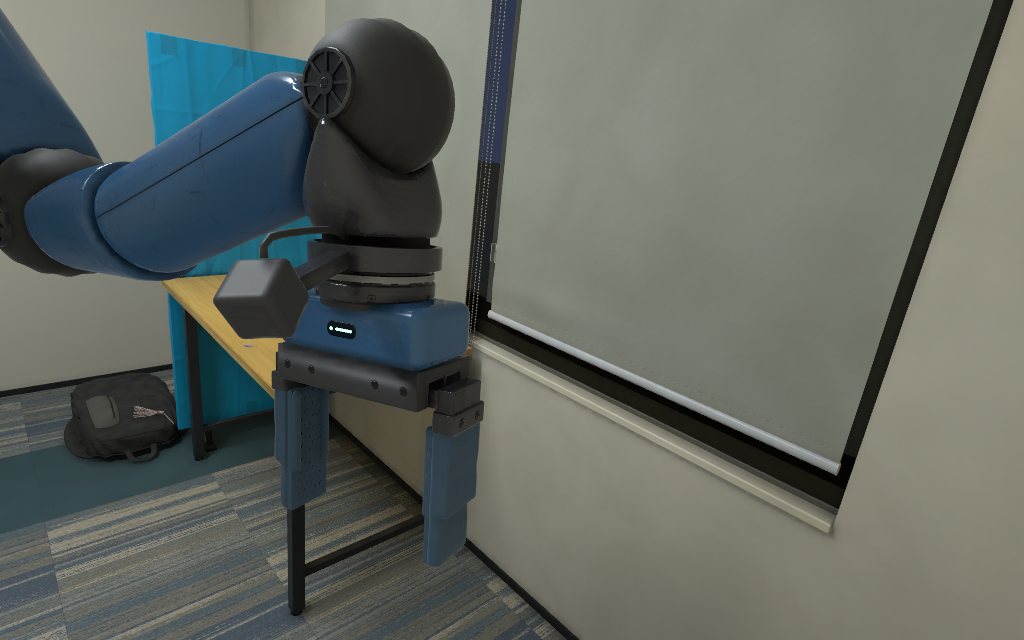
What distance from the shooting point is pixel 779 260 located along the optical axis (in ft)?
3.423

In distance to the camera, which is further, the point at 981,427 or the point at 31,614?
the point at 31,614

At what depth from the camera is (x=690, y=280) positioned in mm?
1182

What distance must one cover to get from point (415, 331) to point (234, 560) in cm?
187.3

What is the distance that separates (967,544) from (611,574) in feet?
2.631

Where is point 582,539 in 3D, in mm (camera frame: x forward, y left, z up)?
(1531, -193, -601)

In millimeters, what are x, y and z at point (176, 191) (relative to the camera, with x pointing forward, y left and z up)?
(316, 190, 73)

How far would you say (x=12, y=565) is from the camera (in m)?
1.651

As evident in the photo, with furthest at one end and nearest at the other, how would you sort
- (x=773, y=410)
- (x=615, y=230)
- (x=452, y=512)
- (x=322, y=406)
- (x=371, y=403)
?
(x=371, y=403), (x=615, y=230), (x=773, y=410), (x=322, y=406), (x=452, y=512)

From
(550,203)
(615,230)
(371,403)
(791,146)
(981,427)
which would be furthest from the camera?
(371,403)

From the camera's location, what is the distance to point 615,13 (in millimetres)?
1229

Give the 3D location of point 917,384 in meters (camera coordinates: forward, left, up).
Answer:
(0.919, -0.667, -0.106)

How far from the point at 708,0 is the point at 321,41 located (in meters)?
1.059

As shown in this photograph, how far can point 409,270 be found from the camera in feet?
0.898

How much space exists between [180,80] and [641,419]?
1.842 m

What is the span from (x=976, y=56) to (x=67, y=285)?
3.244m

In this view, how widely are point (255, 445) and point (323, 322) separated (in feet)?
7.803

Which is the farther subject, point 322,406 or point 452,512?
point 322,406

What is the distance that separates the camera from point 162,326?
9.465 feet

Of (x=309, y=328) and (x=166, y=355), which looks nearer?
(x=309, y=328)

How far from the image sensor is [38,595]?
1.564 meters

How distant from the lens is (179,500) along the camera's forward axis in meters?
2.001

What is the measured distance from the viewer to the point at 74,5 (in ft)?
7.555
